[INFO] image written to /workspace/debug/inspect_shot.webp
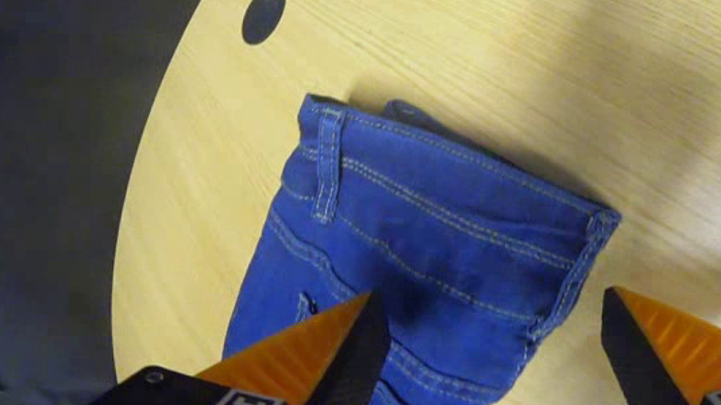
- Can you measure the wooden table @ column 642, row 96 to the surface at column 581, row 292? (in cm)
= 9.5
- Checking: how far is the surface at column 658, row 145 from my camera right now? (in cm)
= 14.0
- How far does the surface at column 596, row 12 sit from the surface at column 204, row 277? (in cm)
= 36.0
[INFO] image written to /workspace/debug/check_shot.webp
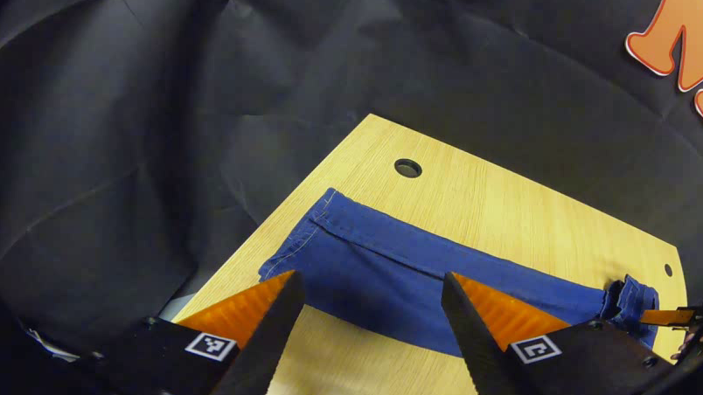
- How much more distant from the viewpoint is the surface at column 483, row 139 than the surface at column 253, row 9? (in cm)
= 13.2
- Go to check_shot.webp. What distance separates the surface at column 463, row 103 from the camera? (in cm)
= 49.1
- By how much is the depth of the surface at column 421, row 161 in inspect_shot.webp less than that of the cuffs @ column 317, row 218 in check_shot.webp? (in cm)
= 21.8
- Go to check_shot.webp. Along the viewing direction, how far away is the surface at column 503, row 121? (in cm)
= 48.2
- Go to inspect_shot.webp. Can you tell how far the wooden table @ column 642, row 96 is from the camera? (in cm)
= 14.2
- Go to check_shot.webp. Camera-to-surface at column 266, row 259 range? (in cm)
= 34.5
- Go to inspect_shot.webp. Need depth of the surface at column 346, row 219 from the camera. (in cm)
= 21.5
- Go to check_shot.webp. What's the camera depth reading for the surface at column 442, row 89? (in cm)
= 48.5
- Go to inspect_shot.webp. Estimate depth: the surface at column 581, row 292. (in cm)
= 15.5
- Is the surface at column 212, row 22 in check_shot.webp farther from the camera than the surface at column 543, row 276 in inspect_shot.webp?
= yes
